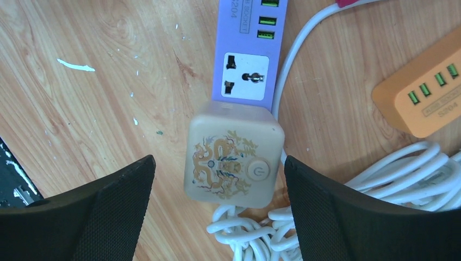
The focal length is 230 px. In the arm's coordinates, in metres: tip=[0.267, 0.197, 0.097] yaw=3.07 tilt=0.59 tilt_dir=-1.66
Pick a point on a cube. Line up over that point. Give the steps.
Cube: pixel (235, 162)
Where the gripper would land: (219, 159)
Gap right in the picture ≈ 0.010 m
Gap up in the picture ≈ 0.003 m
Picture right, in the arm's axes = (cos(yaw), sin(yaw)) = (cos(3.07), sin(3.07)) = (-0.997, 0.072)
Picture up, in the arm's axes = (-sin(yaw), cos(yaw)) = (-0.072, -0.997)
Move = gap right · picture right + gap up · picture up = 0.010 · (-0.997, 0.072) + 0.003 · (-0.072, -0.997) = (-0.010, -0.002) m
Target = tip + move = (0.267, 0.197) + (-0.010, -0.002) = (0.257, 0.195) m
Distance to move = √((-0.010)² + (-0.002)²) = 0.010 m
Lined up before the move (within 0.02 m)? 0.010 < 0.02, so yes
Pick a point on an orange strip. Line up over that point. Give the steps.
Orange strip: pixel (424, 98)
Where the gripper would land: (219, 159)
Gap right in the picture ≈ 0.159 m
Gap up in the picture ≈ 0.033 m
Picture right, in the arm's axes = (cos(yaw), sin(yaw)) = (cos(3.07), sin(3.07)) = (-0.997, 0.072)
Picture up, in the arm's axes = (-sin(yaw), cos(yaw)) = (-0.072, -0.997)
Move = gap right · picture right + gap up · picture up = 0.159 · (-0.997, 0.072) + 0.033 · (-0.072, -0.997) = (-0.161, -0.021) m
Target = tip + move = (0.267, 0.197) + (-0.161, -0.021) = (0.106, 0.176) m
Distance to move = √((-0.161)² + (-0.021)²) = 0.162 m
Lined up before the move (within 0.02 m)? 0.162 ≥ 0.02, so no
